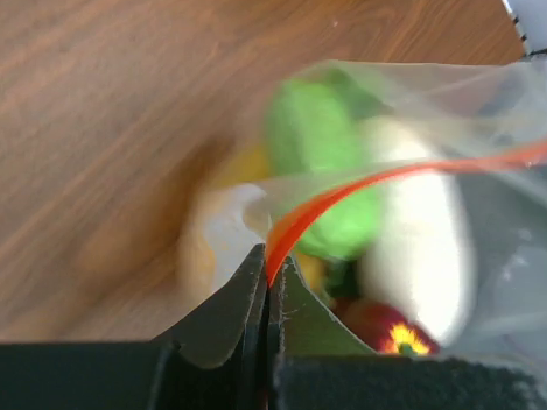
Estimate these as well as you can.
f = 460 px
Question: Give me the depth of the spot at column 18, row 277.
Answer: ~32.5cm

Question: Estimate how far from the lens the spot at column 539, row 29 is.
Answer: ~63.6cm

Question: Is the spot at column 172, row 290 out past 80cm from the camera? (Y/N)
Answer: N

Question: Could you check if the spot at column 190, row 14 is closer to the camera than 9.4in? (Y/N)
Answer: N

